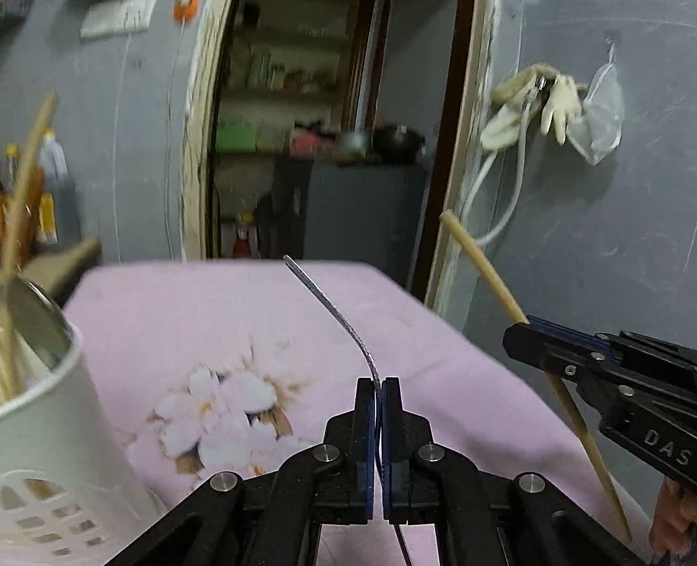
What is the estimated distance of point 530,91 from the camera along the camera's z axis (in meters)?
0.632

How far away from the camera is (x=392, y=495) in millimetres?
66

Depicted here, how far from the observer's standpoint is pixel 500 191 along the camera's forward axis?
0.886 m

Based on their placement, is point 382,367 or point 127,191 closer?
point 382,367

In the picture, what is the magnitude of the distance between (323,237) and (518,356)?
107.4 centimetres

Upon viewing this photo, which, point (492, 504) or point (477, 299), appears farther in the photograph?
point (477, 299)

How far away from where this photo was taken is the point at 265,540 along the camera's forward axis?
0.047 meters

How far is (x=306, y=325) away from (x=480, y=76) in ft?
2.842

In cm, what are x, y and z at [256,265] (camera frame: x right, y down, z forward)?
(-13.5, -2.6, 47.1)

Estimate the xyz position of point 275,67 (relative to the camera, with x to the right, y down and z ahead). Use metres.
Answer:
(-0.464, -1.301, 1.639)

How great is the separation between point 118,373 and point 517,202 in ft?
3.142

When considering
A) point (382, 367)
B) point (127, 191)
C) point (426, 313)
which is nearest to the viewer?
point (382, 367)

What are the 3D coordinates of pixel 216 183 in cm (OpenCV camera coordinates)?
(-79.5, -59.9, 179.3)

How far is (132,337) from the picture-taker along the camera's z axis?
0.281 meters

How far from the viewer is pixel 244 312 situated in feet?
1.164

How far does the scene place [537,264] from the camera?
2.555 feet

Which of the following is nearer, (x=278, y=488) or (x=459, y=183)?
(x=278, y=488)

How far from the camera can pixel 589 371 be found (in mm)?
109

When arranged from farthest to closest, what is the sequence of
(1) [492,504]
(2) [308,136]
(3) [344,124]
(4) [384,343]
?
(3) [344,124], (2) [308,136], (4) [384,343], (1) [492,504]

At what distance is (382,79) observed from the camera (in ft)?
5.200

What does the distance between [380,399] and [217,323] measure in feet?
0.876

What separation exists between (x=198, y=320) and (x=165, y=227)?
1.428 ft

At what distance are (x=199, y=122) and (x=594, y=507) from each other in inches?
33.23
